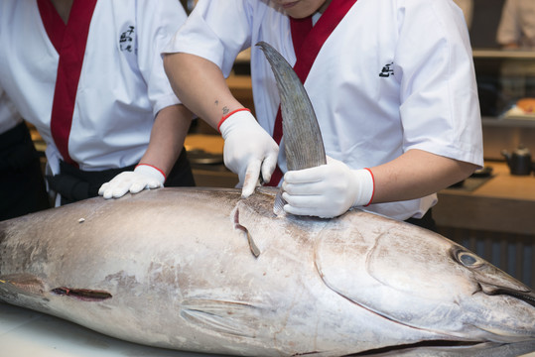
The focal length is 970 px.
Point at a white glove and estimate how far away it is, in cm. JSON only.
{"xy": [327, 189], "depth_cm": 151.9}
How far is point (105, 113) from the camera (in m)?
2.004
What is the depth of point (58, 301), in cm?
163.7
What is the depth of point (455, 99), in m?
1.619
